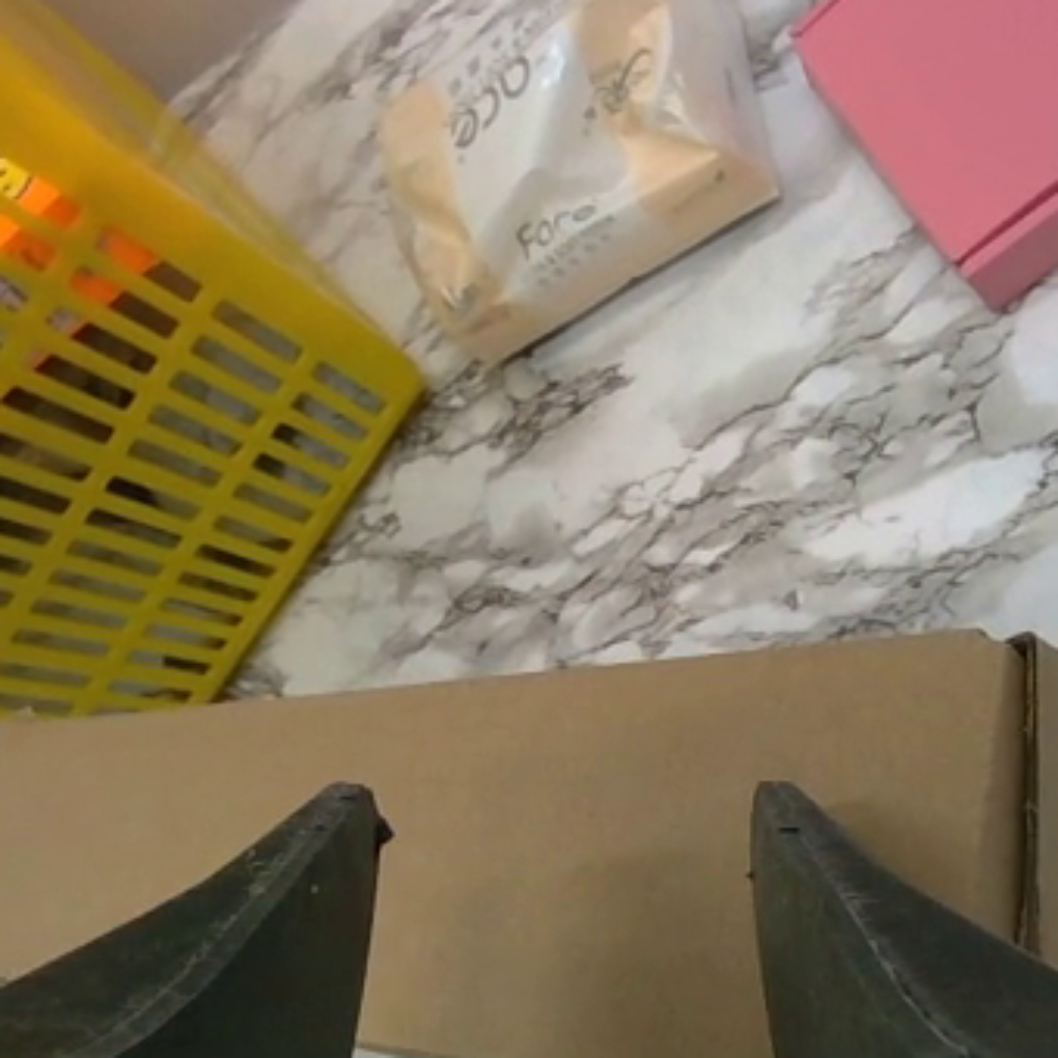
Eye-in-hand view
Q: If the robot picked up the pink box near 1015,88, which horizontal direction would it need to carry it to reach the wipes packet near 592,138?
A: left
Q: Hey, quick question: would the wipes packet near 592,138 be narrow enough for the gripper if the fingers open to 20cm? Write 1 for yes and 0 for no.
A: 1
